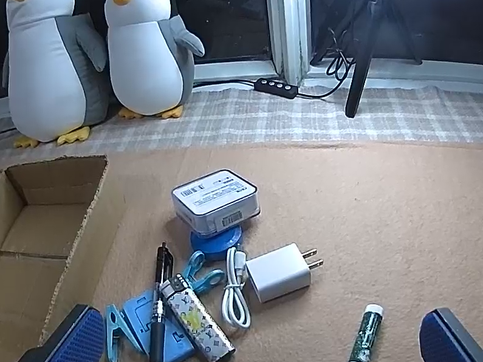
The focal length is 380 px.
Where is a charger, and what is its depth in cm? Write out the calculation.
Pixel: (278, 272)
Opposite edges: (275, 249), (292, 292)
Span in the image = √((292 - 275)² + (292 - 249)²) = 46 px
True span ≈ 3.9 cm
Depth = focal length · true span / span in the image = 380 · 3.9 / 46 = 32.2 cm
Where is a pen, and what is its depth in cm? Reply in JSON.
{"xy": [158, 313], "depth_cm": 29.0}
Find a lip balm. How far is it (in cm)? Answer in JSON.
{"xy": [362, 344], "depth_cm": 25.6}
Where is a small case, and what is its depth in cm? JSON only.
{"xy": [215, 199], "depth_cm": 34.6}
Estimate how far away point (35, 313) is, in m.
0.304
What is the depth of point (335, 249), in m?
0.339
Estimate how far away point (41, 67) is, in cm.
45.3
